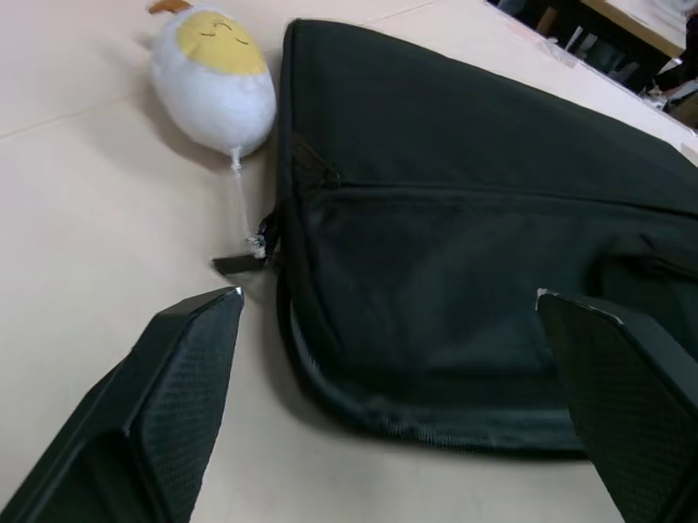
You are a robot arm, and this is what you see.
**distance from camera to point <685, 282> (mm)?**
214 millimeters

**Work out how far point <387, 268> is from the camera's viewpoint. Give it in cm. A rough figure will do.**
17 centimeters

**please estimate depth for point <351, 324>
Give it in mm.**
151 millimeters

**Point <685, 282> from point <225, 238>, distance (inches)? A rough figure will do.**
9 inches

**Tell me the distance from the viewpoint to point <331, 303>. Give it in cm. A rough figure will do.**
15 centimeters

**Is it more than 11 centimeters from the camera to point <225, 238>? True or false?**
True

